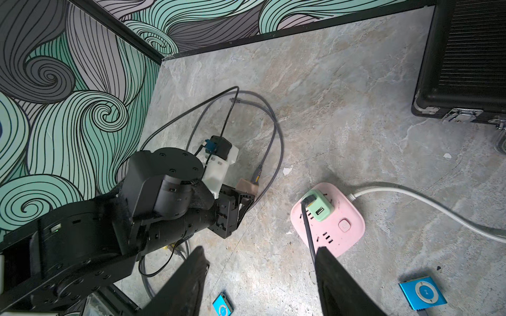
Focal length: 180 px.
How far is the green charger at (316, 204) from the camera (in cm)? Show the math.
True size ≈ 3.1 cm
Edge pixels: (309, 211), (325, 197)
Apparent size = √((325 − 309)² + (211 − 197)²) = 21 px
Depth = focal length × true size ÷ apparent size = 180 × 3.1 ÷ 21 = 26.6 cm
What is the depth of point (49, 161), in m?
0.477
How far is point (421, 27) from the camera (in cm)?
31.6
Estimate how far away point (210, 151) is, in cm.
29.4
